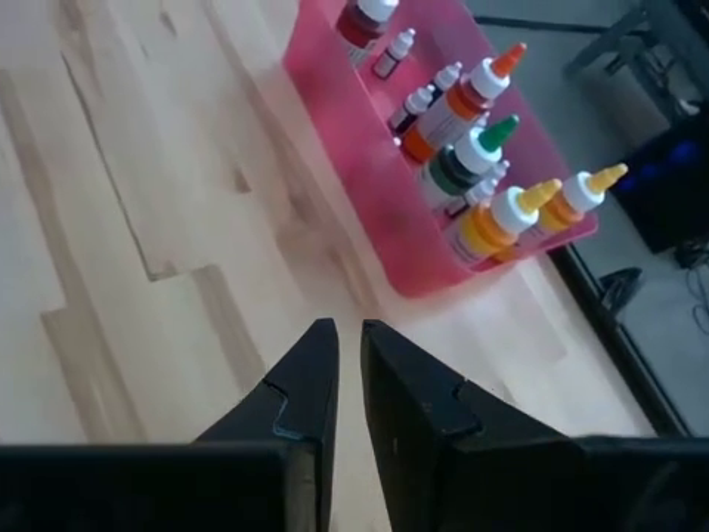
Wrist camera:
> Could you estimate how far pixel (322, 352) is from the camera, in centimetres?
approx. 8.8 centimetres
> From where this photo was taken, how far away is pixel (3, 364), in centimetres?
approx. 20.9 centimetres
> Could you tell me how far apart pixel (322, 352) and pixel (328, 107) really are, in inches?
approx. 12.1 inches
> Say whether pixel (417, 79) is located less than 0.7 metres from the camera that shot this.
yes
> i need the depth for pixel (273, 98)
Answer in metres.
approx. 0.375 metres
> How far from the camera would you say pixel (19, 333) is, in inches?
approx. 8.6 inches
